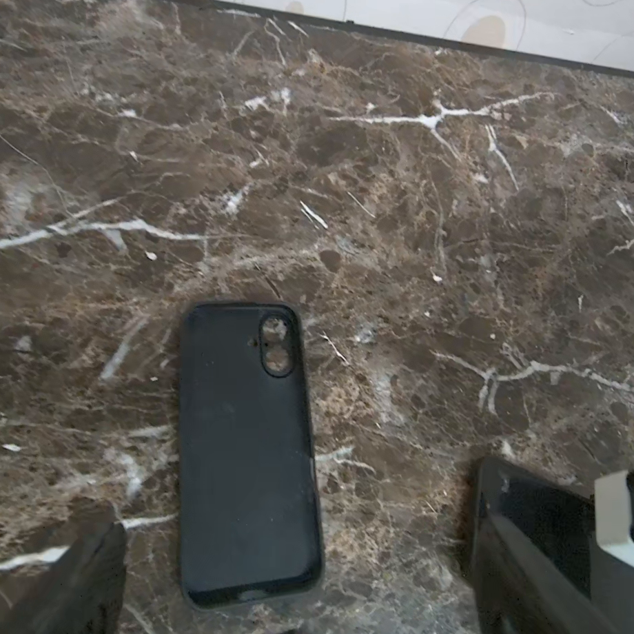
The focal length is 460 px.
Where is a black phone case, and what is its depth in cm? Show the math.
Location: (249, 510)
Edge pixels: (180, 456), (312, 454)
Size in the image = sqrt((312 - 180)^2 + (456 - 454)^2) = 132 px
Real size: about 7.4 cm
Distance = focal length * real size / size in the image = 460 * 7.4 / 132 = 25.8 cm
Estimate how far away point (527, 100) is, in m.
0.48
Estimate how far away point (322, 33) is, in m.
0.42
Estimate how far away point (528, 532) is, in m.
0.29
